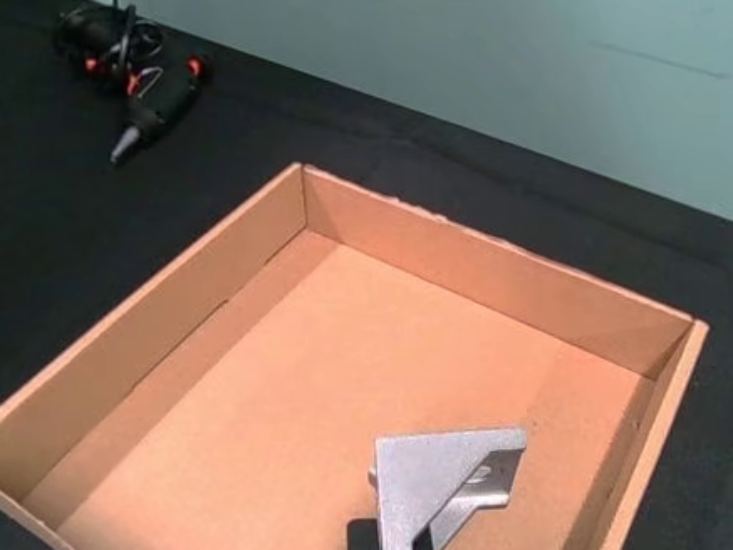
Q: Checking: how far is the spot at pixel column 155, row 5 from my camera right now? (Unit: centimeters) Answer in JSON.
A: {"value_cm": 96.9}
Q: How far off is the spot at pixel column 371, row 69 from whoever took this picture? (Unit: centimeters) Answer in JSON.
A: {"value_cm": 80.9}
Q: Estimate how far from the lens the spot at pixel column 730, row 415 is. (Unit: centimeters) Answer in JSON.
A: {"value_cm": 28.2}
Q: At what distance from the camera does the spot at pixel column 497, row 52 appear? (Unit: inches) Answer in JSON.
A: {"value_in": 27.5}
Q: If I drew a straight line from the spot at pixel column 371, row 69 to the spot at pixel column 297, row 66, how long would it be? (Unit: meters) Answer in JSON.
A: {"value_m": 0.117}
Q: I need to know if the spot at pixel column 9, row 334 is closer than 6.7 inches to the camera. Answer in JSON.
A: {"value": false}
